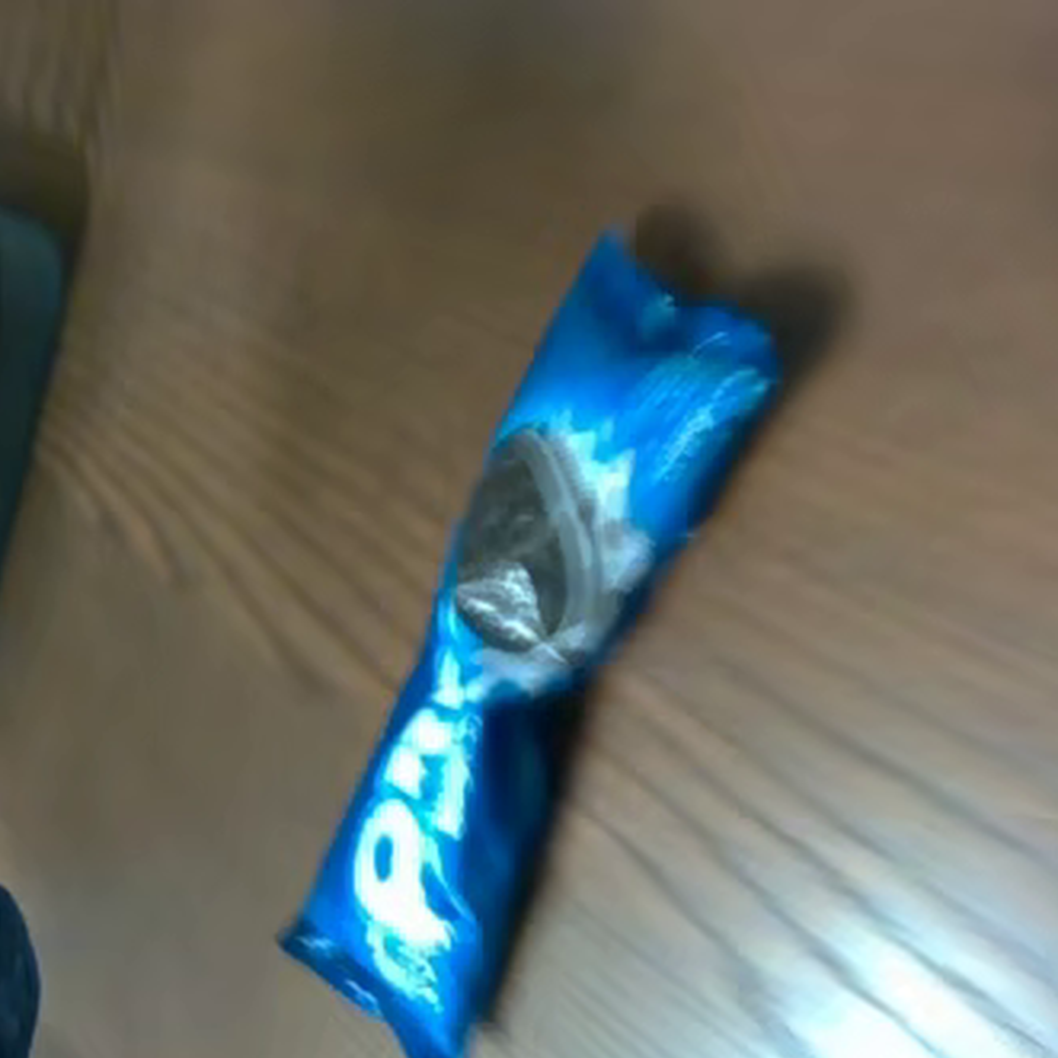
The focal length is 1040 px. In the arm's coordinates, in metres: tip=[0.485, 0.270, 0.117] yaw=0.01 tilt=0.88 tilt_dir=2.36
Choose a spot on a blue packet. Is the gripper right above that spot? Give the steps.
Blue packet: at (650, 378)
Where the gripper would land: (963, 846)
Gap right in the picture ≈ -0.045 m
Gap up in the picture ≈ 0.088 m
Picture right, in the arm's axes = (cos(yaw), sin(yaw)) = (cos(0.01), sin(0.01)) = (1.000, 0.010)
Picture up, in the arm's axes = (-sin(yaw), cos(yaw)) = (-0.010, 1.000)
Move = gap right × picture right + gap up × picture up = -0.045 × (1.000, 0.010) + 0.088 × (-0.010, 1.000) = (-0.046, 0.088) m
Target = tip + move = (0.485, 0.270) + (-0.046, 0.088) = (0.439, 0.358) m
Distance to move = √((-0.046)² + 0.088²) = 0.099 m
Lined up (within 0.02 m)? 0.099 ≥ 0.02, so no
